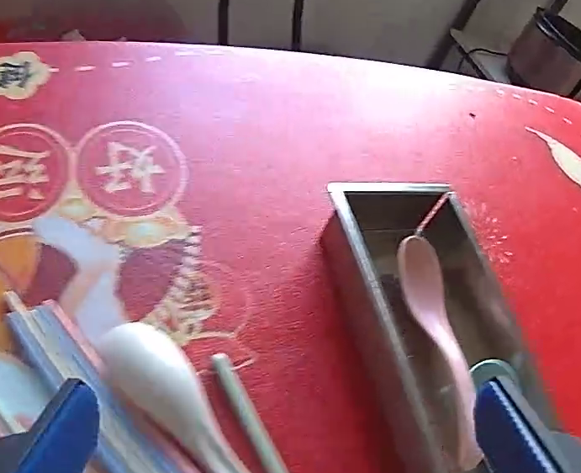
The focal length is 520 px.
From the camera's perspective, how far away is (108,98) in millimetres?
356

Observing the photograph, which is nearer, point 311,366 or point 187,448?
point 187,448

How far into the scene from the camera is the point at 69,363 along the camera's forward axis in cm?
23.8

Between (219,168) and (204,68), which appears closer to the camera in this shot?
(219,168)

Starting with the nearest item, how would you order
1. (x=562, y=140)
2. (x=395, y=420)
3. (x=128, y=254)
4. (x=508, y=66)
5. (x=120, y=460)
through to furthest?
1. (x=120, y=460)
2. (x=395, y=420)
3. (x=128, y=254)
4. (x=562, y=140)
5. (x=508, y=66)

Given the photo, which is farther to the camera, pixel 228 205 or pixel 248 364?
pixel 228 205

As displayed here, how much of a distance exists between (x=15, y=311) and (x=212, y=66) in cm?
26.3

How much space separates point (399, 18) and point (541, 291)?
1.174m

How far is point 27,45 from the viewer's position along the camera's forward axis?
1.192ft

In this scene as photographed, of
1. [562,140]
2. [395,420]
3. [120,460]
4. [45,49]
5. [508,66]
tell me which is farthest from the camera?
[508,66]

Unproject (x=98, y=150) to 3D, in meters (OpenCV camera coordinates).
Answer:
(-0.127, -0.058, 0.325)

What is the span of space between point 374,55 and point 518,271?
47.44 inches

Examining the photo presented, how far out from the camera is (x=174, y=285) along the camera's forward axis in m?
0.286

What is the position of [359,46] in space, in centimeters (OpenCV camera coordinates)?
(19.7, -54.2, 140.5)

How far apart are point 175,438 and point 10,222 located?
0.515 ft

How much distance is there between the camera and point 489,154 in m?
0.472

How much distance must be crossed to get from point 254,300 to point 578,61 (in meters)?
1.211

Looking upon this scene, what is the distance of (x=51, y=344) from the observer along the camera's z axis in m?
0.239

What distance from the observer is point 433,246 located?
1.177ft

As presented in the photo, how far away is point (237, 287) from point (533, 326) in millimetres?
225

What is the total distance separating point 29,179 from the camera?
0.294 meters

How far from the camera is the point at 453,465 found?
26.9 cm

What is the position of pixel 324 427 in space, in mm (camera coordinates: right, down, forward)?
(18, 102, 264)
